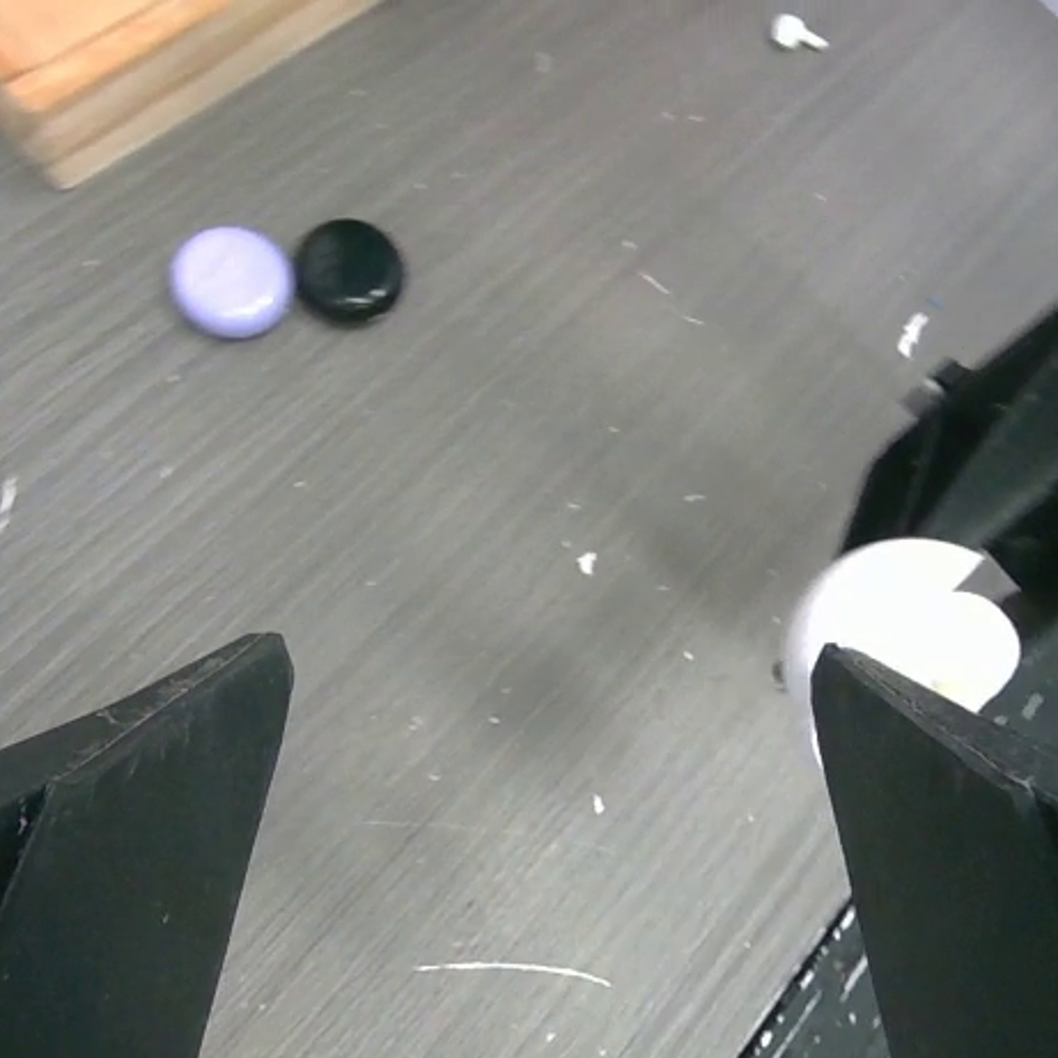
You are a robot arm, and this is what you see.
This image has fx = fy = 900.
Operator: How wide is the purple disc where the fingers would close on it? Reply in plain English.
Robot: 49 millimeters or so.
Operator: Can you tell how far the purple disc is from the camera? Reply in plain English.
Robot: Estimated at 379 millimeters.
